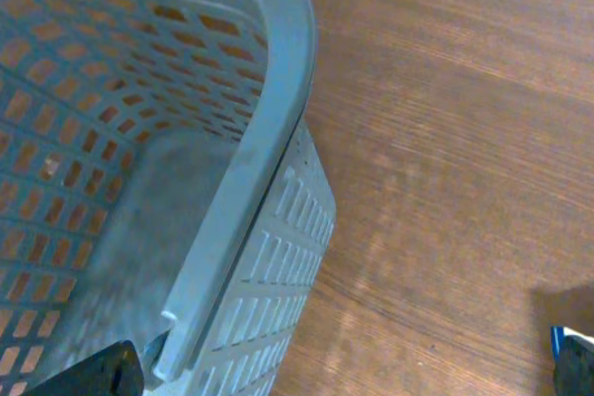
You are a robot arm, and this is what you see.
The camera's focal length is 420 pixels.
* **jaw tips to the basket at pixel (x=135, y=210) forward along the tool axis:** 32 cm
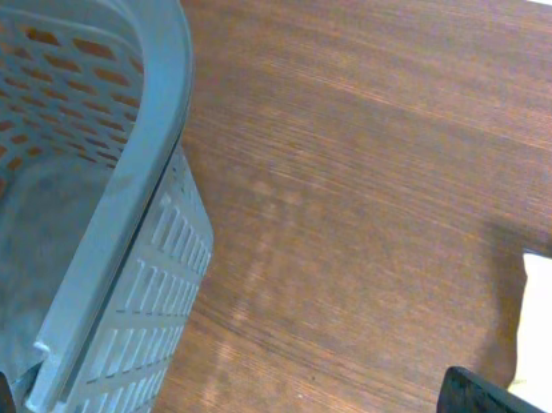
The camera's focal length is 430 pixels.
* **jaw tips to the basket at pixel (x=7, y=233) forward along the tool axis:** 33 cm
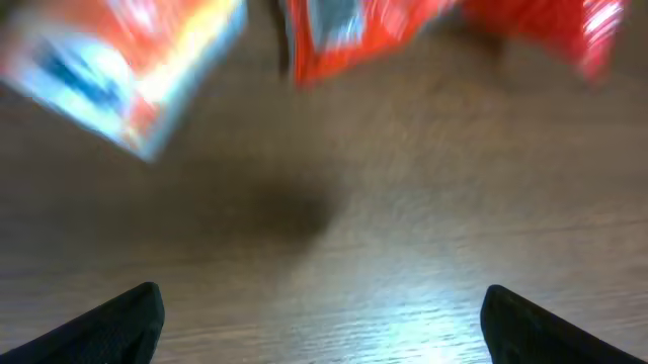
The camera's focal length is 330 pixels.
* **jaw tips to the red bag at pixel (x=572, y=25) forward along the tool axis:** 6 cm
